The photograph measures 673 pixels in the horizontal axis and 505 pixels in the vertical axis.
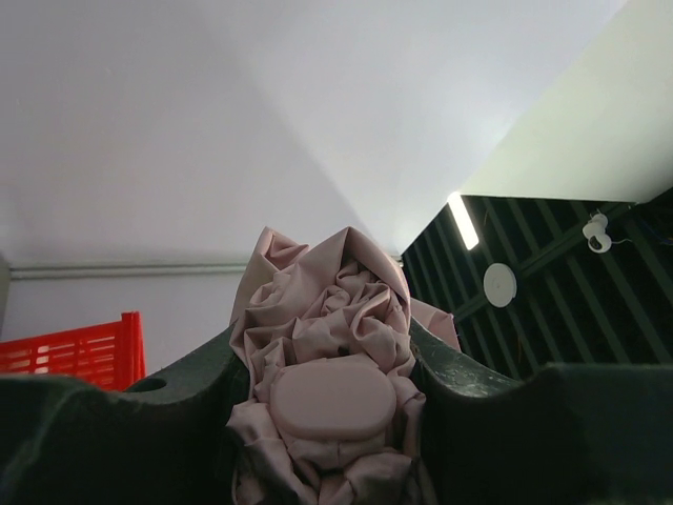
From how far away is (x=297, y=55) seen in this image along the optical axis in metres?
0.567

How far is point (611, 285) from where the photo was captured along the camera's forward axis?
1707 mm

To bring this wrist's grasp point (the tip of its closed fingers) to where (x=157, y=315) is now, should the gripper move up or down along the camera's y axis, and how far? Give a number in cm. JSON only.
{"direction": "down", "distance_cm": 11.8}

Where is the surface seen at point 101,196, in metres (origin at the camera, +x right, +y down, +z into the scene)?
(-0.418, -0.104, 0.725)

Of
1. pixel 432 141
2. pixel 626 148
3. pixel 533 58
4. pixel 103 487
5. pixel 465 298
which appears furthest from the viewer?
pixel 465 298

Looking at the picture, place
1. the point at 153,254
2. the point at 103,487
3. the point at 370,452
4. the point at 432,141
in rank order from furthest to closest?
the point at 153,254, the point at 432,141, the point at 370,452, the point at 103,487

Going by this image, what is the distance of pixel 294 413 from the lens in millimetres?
79

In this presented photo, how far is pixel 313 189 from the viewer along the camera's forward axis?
0.845 metres

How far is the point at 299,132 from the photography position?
0.697m

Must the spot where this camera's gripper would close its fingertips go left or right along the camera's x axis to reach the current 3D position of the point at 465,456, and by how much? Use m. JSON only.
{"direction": "right", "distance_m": 0.021}

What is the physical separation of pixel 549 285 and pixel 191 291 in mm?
1642

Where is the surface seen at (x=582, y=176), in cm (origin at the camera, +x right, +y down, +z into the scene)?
(71.8, -23.0, 120.1)

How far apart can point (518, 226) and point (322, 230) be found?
4.831 ft

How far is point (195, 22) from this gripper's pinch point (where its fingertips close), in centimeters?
49.0

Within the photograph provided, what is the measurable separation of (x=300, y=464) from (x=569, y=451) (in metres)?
0.054

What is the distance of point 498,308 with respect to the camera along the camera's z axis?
224.2 centimetres

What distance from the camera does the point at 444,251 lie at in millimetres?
2659

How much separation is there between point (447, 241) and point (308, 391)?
2.643m

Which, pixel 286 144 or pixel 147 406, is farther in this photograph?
pixel 286 144

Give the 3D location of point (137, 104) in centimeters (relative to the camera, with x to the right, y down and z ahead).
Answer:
(-28.3, -21.2, 57.9)

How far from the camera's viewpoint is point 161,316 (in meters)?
0.930

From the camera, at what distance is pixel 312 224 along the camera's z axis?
3.157 feet

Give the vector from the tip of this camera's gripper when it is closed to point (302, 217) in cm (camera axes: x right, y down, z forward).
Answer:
(-7.5, -10.2, 77.7)

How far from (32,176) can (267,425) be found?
75.4cm

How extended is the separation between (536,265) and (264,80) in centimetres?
175.7

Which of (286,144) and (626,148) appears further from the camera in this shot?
(626,148)

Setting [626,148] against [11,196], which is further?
[626,148]
